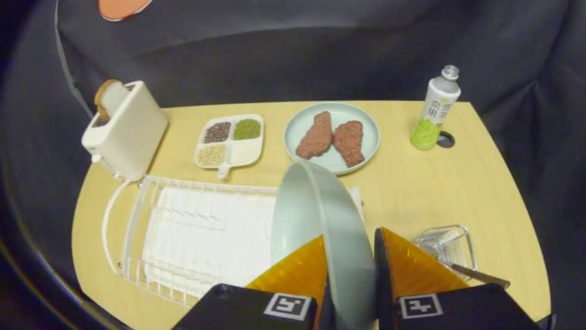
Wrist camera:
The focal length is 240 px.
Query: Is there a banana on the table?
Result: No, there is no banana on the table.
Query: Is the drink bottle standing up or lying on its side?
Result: The bottle is standing upright.
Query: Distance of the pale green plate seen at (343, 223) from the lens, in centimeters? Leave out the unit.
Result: 11.7
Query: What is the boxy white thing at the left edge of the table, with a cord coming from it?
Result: a toaster
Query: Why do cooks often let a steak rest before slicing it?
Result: to keep its juices in
